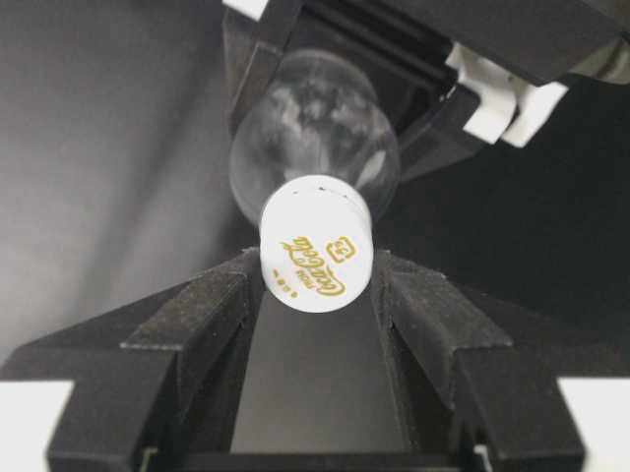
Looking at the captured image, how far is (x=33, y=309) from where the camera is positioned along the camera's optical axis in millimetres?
386

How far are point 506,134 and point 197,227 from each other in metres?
0.18

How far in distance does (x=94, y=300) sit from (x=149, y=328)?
1.006ft

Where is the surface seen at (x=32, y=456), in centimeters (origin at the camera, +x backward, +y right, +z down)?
(-7.7, -3.4, 2.6)

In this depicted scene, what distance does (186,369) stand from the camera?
0.307 ft

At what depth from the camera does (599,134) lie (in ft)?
1.16

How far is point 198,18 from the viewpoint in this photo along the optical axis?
1.057ft

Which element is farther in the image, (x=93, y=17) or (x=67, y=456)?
(x=93, y=17)

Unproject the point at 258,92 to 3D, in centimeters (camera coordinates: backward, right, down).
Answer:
(-25.7, -2.1, -6.1)

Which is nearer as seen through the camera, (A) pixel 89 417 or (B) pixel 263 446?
(A) pixel 89 417

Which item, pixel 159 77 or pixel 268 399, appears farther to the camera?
pixel 268 399

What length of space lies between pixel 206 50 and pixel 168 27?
0.071 feet

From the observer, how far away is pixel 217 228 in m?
0.37

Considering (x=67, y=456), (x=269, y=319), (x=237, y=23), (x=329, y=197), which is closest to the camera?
(x=67, y=456)

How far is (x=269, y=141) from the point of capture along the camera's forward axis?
0.23m

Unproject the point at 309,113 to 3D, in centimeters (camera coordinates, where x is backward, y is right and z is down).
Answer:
(-22.8, 0.0, -4.7)

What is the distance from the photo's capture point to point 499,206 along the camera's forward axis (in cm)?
36.7

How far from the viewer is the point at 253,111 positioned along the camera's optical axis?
0.24 meters

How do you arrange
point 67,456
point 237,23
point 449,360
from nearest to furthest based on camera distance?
point 67,456 → point 449,360 → point 237,23

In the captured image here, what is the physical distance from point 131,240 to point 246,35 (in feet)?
0.55

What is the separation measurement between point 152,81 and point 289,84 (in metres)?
0.12

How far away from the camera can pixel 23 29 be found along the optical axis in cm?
32.2

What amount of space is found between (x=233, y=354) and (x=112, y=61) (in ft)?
0.81
